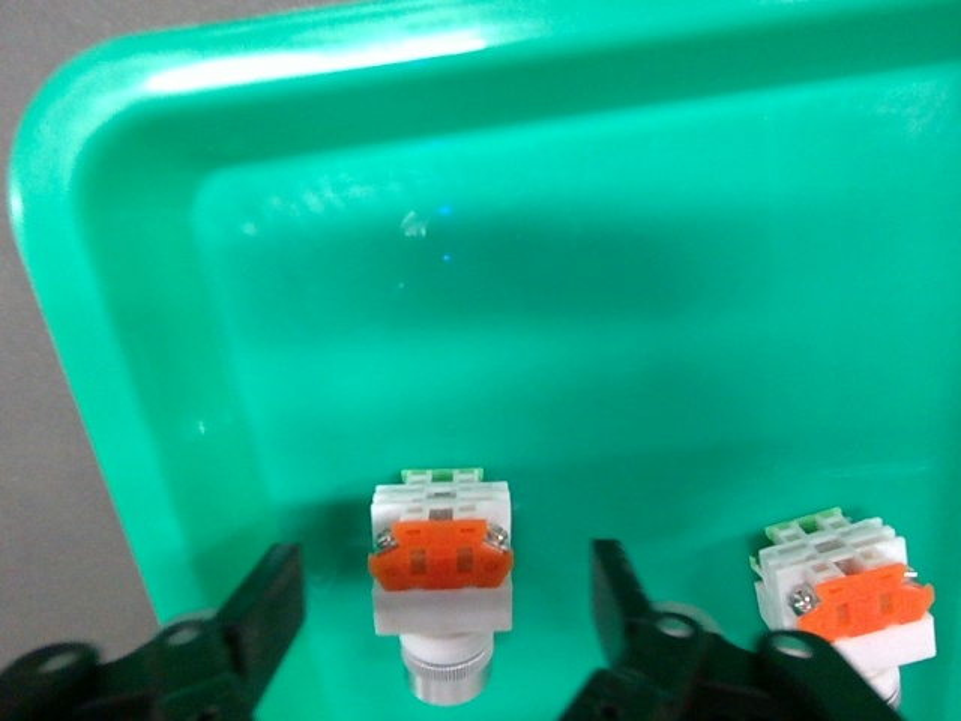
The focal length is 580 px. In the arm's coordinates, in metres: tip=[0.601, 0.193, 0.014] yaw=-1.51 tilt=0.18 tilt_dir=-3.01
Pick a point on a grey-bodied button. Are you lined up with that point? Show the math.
Grey-bodied button: pixel (442, 580)
Where the gripper would land: (448, 587)
Offset right in the picture ≈ -0.001 m
Offset up in the picture ≈ 0.010 m
Picture right, in the arm's axes = (cos(yaw), sin(yaw)) = (cos(-1.51), sin(-1.51)) = (0.061, -0.998)
Picture up, in the arm's axes = (-sin(yaw), cos(yaw)) = (0.998, 0.061)
Move = offset right × picture right + offset up × picture up = -0.001 × (0.061, -0.998) + 0.010 × (0.998, 0.061) = (0.010, 0.002) m
Goal = tip + move = (0.601, 0.193) + (0.010, 0.002) = (0.611, 0.195) m
Distance to move = √(0.010² + 0.002²) = 0.010 m
Lined up (within 0.02 m)? 0.010 < 0.02, so yes
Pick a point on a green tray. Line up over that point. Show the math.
Green tray: pixel (451, 271)
Where the gripper would land: (448, 587)
Offset right in the picture ≈ 0.003 m
Offset up in the picture ≈ 0.087 m
Picture right, in the arm's axes = (cos(yaw), sin(yaw)) = (cos(-1.51), sin(-1.51)) = (0.061, -0.998)
Picture up, in the arm's axes = (-sin(yaw), cos(yaw)) = (0.998, 0.061)
Move = offset right × picture right + offset up × picture up = 0.003 × (0.061, -0.998) + 0.087 × (0.998, 0.061) = (0.087, 0.002) m
Goal = tip + move = (0.601, 0.193) + (0.087, 0.002) = (0.688, 0.195) m
Distance to move = √(0.087² + 0.002²) = 0.087 m
Lined up already (within 0.02 m)? 0.087 ≥ 0.02, so no
